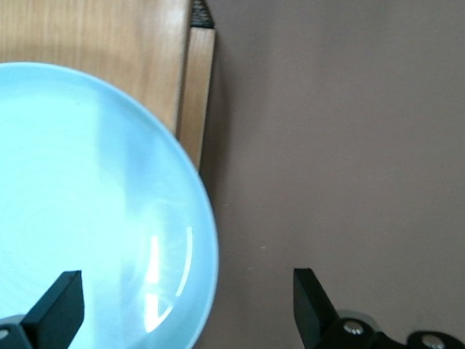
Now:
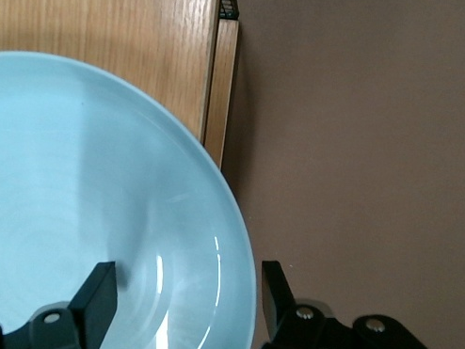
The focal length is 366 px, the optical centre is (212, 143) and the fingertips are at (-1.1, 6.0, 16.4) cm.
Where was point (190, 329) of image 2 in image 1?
[167, 286]
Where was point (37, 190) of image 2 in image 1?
[41, 174]
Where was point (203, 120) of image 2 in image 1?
[177, 117]
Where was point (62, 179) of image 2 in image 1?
[62, 165]
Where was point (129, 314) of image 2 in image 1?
[116, 277]
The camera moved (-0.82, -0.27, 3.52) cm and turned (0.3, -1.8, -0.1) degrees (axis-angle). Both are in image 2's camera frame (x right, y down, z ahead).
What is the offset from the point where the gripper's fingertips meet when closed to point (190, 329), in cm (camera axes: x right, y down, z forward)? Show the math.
Same point in image 1: (167, 286)
Lens distortion: small
Without the rotation = (167, 286) rotated by (-0.3, 1.8, 0.1) degrees = (178, 288)
Shift in y = 288 − 329 = -41 px
Pixels from centre = 288 − 143 = 145 px
Depth = (focal length × move down − pixels from centre × move ahead) / shift = (366 × (-0.27) − 145 × 3.52) / (-41) = (-98.82 − 510.4) / (-41) = -609.22 / (-41) = 14.9 cm
Right of the camera = (x − centre x) × depth / focal length = (190 − 212) × 14.9 / 366 = -0.9 cm
Down from the camera = (y − centre y) × depth / focal length = (329 − 143) × 14.9 / 366 = 7.6 cm
From the fingertips = (right, down, depth) − fingertips = (-0.9, 7.6, 14.9) − (-1.1, 6.0, 16.4) = (0.2, 1.6, -1.5) cm
Between the fingers? maybe
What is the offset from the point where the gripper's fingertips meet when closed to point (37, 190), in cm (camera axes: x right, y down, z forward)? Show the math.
Same point in image 1: (41, 174)
Lens distortion: small
Without the rotation = (41, 174) rotated by (-0.3, 1.8, 0.1) degrees = (55, 175)
Shift in x = 55 − 37 = 18 px
Pixels from centre = 55 − 212 = -157 px
Depth = (focal length × move right − pixels from centre × move ahead) / shift = (366 × (-0.82) − (-157) × 3.52) / 18 = (-300.12 − (-552.64)) / 18 = 252.52 / 18 = 14.0 cm
Right of the camera = (x − centre x) × depth / focal length = (37 − 212) × 14.0 / 366 = -6.7 cm
Down from the camera = (y − centre y) × depth / focal length = (190 − 143) × 14.0 / 366 = 1.8 cm
From the fingertips = (right, down, depth) − fingertips = (-6.7, 1.8, 14.0) − (-1.1, 6.0, 16.4) = (-5.6, -4.2, -2.4) cm
Between the fingers? no
